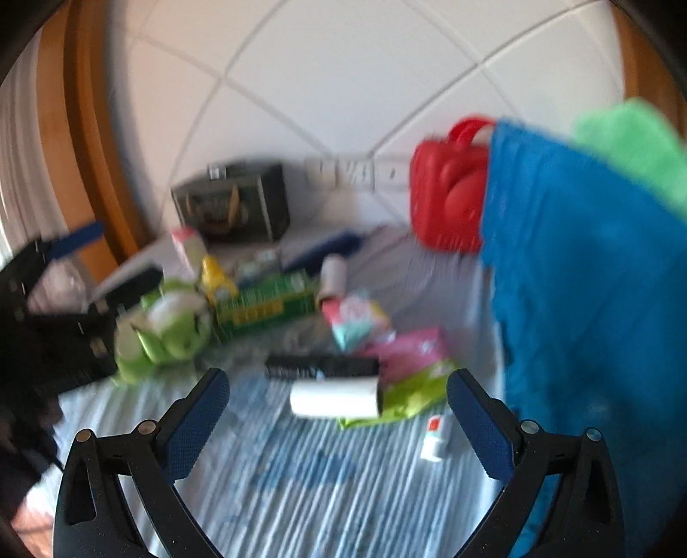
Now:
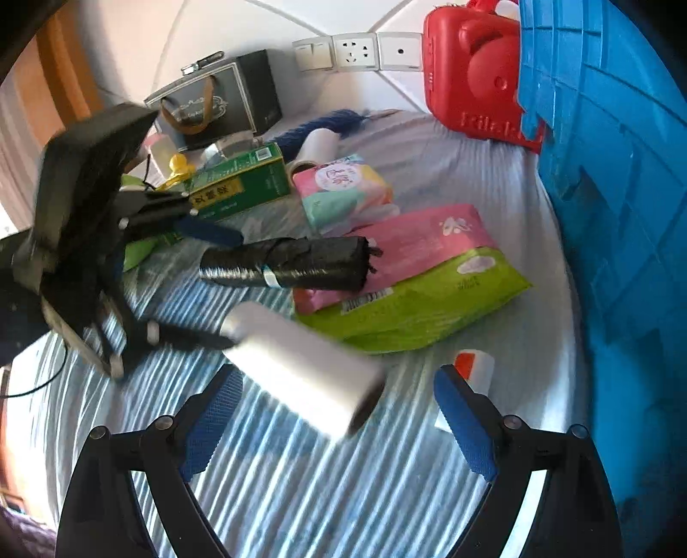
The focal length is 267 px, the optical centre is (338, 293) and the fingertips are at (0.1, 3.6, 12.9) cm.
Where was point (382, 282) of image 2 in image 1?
[387, 382]
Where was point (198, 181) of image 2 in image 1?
[248, 298]
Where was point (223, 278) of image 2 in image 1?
[285, 375]
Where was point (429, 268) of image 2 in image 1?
[414, 374]
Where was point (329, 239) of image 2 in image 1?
[356, 359]
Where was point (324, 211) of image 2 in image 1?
[350, 339]
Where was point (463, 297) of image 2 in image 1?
[433, 389]
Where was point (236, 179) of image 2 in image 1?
[280, 302]
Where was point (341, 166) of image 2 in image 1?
[357, 302]
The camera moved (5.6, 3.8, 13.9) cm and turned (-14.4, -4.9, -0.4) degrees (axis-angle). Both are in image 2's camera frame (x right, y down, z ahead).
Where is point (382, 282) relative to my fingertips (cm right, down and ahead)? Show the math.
In image 1: (387, 382)
Lens distortion: too large to triangulate
Depth by eye ~ 18.7 cm
Right of the camera = (x - centre x) * depth / focal length = (382 - 338) * 18.7 / 267 = 3.1 cm
Down from the camera = (y - centre y) * depth / focal length = (282 - 293) * 18.7 / 267 = -0.8 cm
From the fingertips = (right, down, depth) - fingertips = (3.1, -0.8, 18.7) - (0.1, 3.6, 12.9) = (3.0, -4.4, 5.8) cm
Would closing now pinch that exact spot? no
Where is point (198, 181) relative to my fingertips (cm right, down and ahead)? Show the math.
In image 1: (248, 298)
Lens distortion: too large to triangulate
Depth by eye ~ 25.9 cm
Right of the camera ~ -16.2 cm
Down from the camera ~ -13.0 cm
From the fingertips = (right, down, depth) - fingertips = (-16.2, -13.0, 25.9) - (0.1, 3.6, 12.9) = (-16.3, -16.6, 13.0) cm
Would closing now pinch that exact spot? no
